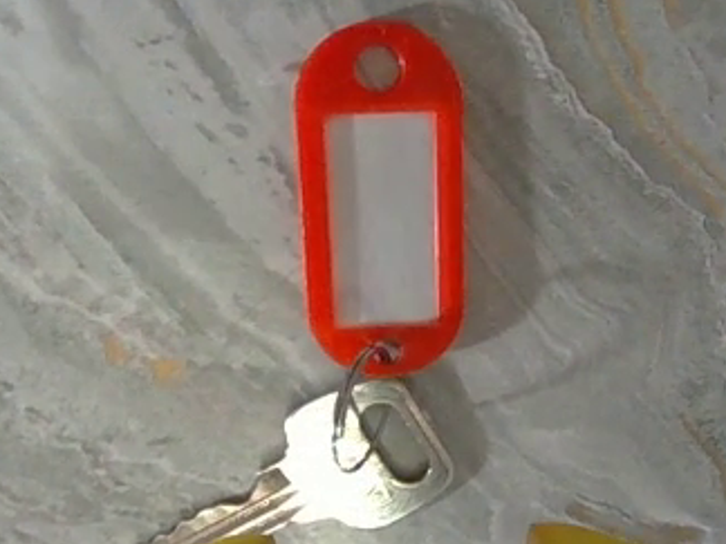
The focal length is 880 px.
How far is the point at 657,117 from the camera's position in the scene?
0.382 ft

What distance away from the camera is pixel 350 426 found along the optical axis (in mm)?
131

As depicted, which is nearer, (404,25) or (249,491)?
(404,25)

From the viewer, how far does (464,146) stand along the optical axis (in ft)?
0.384

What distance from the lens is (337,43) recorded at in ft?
0.365

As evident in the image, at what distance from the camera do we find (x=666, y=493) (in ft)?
0.447

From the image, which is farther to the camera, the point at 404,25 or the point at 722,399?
the point at 722,399

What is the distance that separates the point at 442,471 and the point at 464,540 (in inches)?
0.52

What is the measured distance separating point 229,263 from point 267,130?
0.063 ft

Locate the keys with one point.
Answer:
(382, 218)

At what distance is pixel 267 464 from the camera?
132 millimetres

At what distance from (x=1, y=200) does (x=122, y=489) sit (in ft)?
0.152

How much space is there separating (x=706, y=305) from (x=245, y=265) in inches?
2.63

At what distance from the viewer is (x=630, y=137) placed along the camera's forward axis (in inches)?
4.62

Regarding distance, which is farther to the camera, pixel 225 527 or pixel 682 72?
pixel 225 527

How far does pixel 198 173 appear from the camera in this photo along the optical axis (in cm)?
11.8

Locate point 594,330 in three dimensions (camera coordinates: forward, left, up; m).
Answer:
(0.127, -0.034, -0.008)

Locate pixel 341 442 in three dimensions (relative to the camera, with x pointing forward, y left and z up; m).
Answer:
(0.131, 0.003, -0.025)
